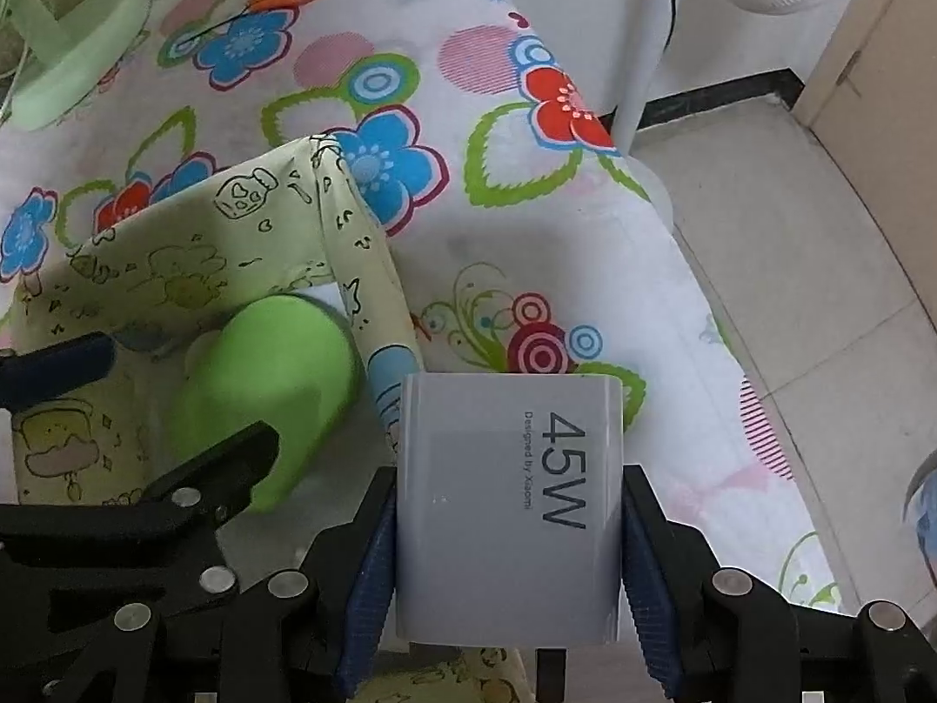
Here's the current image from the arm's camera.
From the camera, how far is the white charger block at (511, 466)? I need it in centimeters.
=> 9.8 centimeters
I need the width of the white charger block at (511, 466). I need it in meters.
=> 0.042 meters
